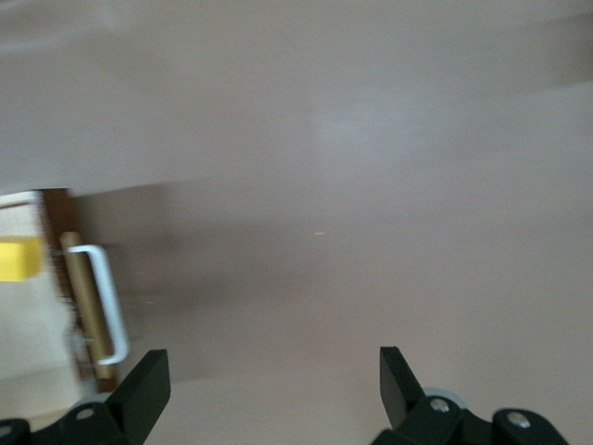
For the fingers to line up with the handle @ <103, 297>, the hand should shift twenty-five centimetres left.
